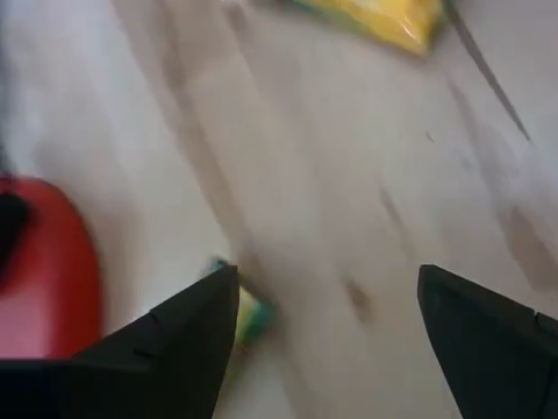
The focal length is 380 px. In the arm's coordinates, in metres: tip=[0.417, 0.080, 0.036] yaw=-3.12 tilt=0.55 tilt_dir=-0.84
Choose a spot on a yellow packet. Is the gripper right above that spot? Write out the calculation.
Yellow packet: pixel (402, 22)
Spot straight below the gripper: (364, 266)
Offset right in the image ≈ 0.019 m
Offset up in the image ≈ 0.090 m
Image right, in the arm's axes = (cos(yaw), sin(yaw)) = (cos(-3.12), sin(-3.12)) = (-1.000, -0.022)
Image up, in the arm's axes = (-sin(yaw), cos(yaw)) = (0.022, -1.000)
Move = offset right × image right + offset up × image up = 0.019 × (-1.000, -0.022) + 0.090 × (0.022, -1.000) = (-0.017, -0.090) m
Goal = tip + move = (0.417, 0.080) + (-0.017, -0.090) = (0.400, -0.010) m
Length of the move = √((-0.017)² + (-0.090)²) = 0.092 m
Lined up (within 0.02 m)? 0.092 ≥ 0.02, so no
